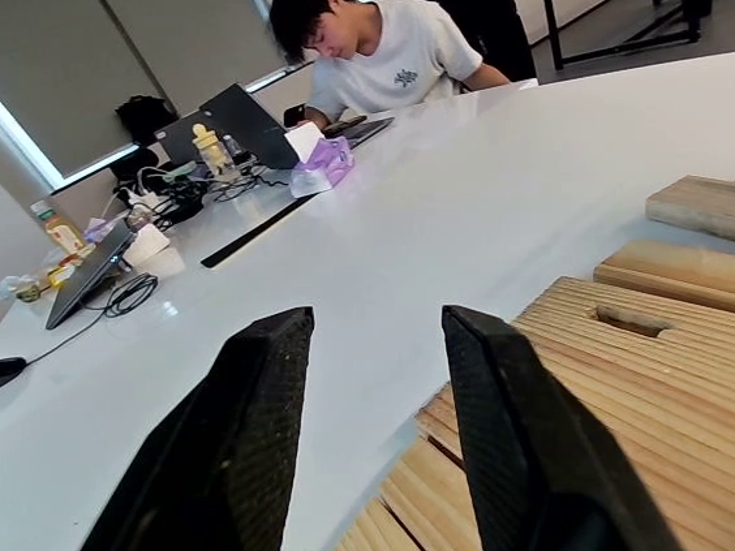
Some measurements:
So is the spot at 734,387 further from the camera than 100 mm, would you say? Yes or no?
Yes
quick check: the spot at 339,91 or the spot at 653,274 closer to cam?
The spot at 653,274
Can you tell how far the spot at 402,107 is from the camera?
1108 mm
